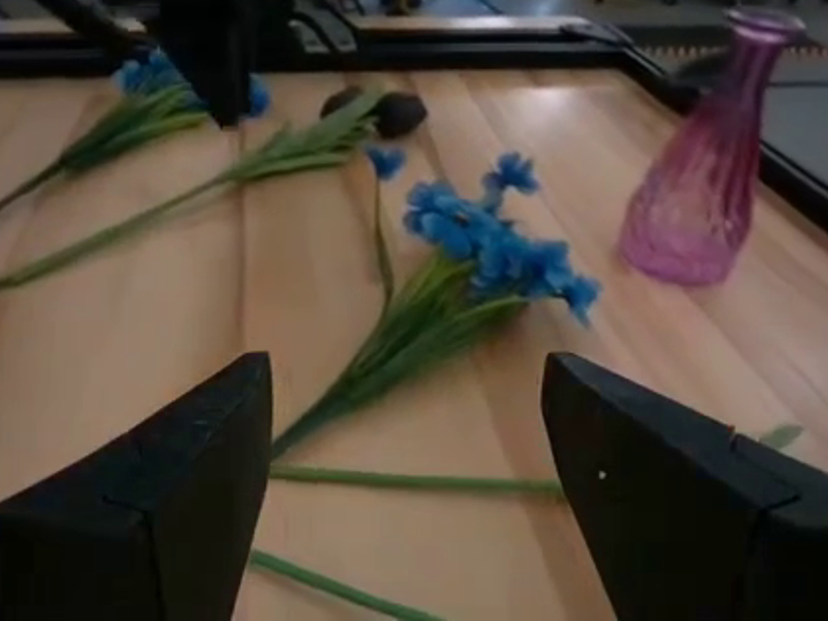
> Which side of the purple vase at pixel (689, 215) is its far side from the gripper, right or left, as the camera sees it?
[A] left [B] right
[B]
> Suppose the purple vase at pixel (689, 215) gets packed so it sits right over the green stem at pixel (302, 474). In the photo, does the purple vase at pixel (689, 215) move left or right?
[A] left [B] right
[A]
